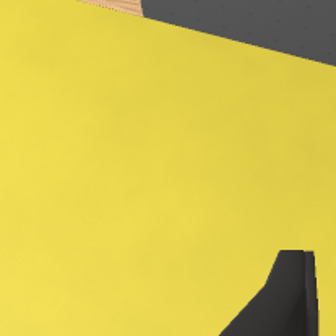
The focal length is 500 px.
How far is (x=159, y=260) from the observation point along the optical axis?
24.9cm

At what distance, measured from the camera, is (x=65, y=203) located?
0.269 meters

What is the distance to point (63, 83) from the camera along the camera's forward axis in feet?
0.999

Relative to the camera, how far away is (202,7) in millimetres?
803

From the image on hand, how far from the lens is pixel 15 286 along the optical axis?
253mm

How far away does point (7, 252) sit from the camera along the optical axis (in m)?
0.261
